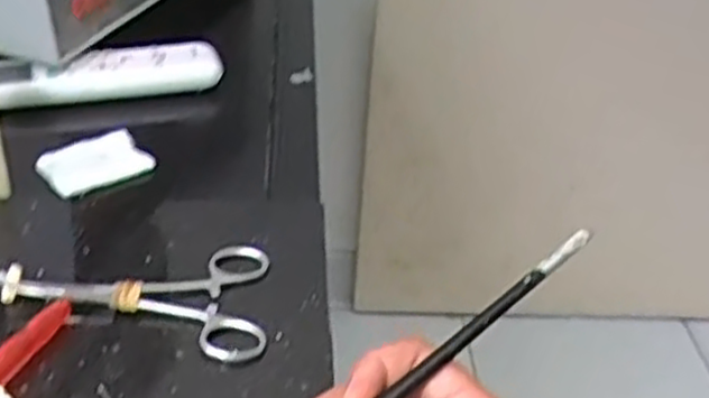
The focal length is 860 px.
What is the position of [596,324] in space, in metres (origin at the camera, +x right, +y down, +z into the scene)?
(0.448, 0.233, 1.610)

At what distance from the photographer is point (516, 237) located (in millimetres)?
1418

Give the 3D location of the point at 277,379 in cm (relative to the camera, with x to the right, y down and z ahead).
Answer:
(-3.3, 7.7, 36.9)

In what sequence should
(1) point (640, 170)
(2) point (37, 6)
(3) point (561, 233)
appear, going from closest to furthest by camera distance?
(2) point (37, 6)
(1) point (640, 170)
(3) point (561, 233)

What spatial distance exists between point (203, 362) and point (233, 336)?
0.018 metres

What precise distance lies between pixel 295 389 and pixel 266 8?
469 mm

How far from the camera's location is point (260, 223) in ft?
1.472

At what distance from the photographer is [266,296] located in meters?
0.407

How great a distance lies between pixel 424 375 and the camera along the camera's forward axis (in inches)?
12.29

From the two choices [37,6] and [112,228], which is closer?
[37,6]

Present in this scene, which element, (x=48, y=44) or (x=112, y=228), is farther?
(x=112, y=228)

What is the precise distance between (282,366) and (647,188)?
1.064 m

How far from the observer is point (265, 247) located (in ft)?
1.420

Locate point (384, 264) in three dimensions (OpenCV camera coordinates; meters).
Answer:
(0.051, 0.112, 1.489)

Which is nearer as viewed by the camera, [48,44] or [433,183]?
[48,44]

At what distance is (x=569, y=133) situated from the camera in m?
1.185

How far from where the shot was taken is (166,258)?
1.398ft

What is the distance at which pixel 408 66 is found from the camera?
1.280 m

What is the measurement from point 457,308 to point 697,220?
0.421 metres

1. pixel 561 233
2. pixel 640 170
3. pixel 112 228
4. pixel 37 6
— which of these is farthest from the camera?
pixel 561 233

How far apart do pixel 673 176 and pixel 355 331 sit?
59.1cm

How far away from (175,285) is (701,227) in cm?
123.2

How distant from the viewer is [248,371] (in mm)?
371
